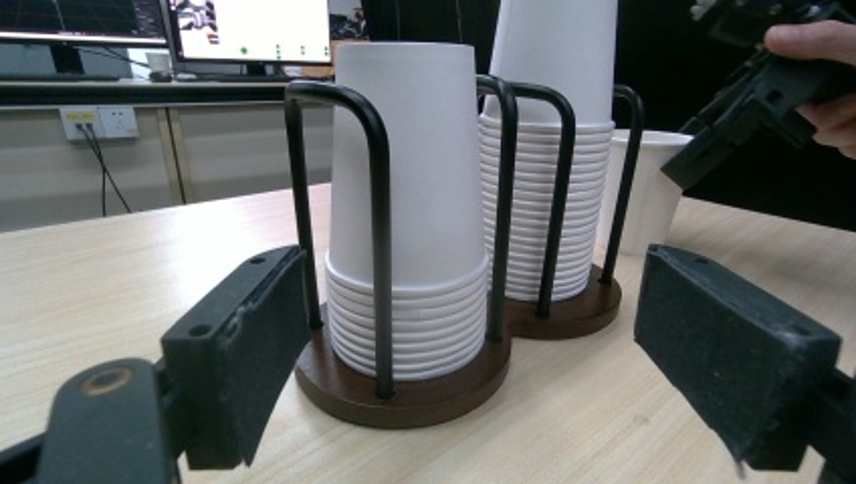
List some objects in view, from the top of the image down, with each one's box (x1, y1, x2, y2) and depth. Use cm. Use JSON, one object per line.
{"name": "computer monitor", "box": [162, 0, 331, 75], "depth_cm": 179.9}
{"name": "white paper cup", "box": [491, 0, 618, 123], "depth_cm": 20.8}
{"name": "white power outlet", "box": [97, 107, 139, 139], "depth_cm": 132.8}
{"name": "white power outlet", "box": [61, 107, 105, 141], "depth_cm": 126.6}
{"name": "white paper cup", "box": [478, 113, 614, 141], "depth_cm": 23.5}
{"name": "white paper cup", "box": [480, 133, 612, 155], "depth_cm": 22.0}
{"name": "white paper cup", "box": [480, 145, 610, 165], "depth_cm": 22.8}
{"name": "white paper cup", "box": [480, 151, 608, 179], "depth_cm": 24.1}
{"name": "white paper cup", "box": [480, 159, 606, 184], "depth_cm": 24.1}
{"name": "white paper cup", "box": [483, 177, 602, 200], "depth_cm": 23.2}
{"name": "white paper cup", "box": [483, 182, 602, 210], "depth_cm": 23.5}
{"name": "white paper cup", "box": [487, 216, 598, 244], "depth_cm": 24.0}
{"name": "white paper cup", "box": [487, 234, 587, 258], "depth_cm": 24.2}
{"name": "white paper cup", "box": [505, 272, 590, 302], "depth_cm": 25.1}
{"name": "white paper cup", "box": [329, 305, 480, 351], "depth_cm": 18.6}

